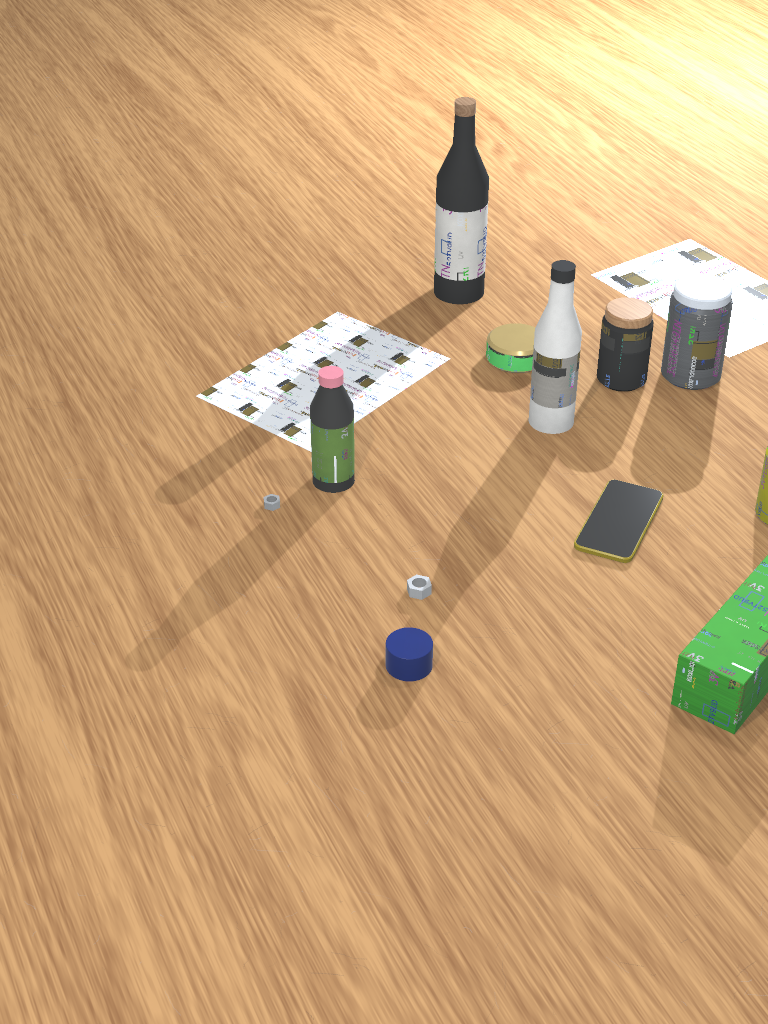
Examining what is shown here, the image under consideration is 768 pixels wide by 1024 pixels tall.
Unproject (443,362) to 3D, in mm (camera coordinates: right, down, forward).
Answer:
(84, -210, 2128)

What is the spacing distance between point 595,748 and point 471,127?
38.50 inches

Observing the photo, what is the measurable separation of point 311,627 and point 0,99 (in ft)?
5.409

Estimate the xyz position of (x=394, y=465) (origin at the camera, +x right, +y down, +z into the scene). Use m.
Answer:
(0.013, -0.059, 1.930)

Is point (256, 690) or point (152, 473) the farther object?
point (152, 473)

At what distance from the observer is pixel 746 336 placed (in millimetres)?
2185

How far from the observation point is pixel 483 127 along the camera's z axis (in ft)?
9.130

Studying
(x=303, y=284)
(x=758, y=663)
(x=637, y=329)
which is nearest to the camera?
(x=758, y=663)

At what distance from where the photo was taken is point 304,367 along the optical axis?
6.947ft

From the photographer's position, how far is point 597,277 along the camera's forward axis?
2.326 metres

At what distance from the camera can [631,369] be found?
6.694 feet

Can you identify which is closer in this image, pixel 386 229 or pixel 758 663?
pixel 758 663

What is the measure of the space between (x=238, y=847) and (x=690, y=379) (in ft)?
3.187

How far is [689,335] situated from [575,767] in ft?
2.413

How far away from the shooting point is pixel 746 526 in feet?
6.000

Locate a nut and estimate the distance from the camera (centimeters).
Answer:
(419, 587), 171.6 centimeters

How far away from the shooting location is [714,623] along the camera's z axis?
1.581 m

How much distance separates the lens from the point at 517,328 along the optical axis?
2.135 metres
